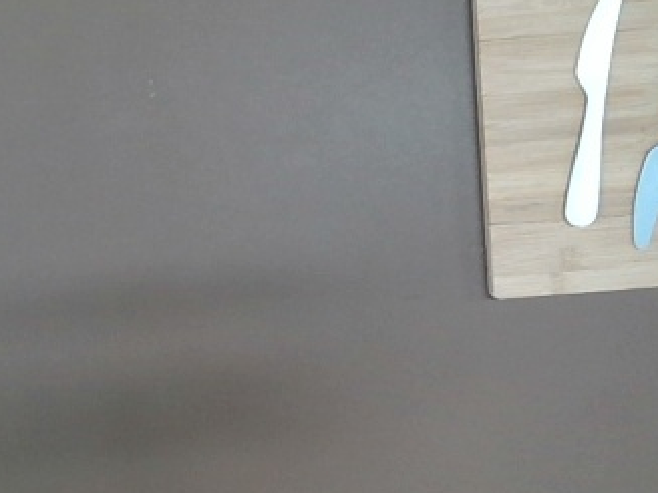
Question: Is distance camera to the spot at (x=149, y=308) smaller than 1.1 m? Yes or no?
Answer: yes

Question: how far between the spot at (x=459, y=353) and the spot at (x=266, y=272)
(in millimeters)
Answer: 159 mm

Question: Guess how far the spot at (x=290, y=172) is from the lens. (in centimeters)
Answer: 58.1 cm

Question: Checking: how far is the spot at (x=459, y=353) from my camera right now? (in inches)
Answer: 23.4 in

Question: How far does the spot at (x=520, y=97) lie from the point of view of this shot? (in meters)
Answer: 0.565 m

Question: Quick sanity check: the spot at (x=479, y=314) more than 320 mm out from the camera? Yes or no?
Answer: yes

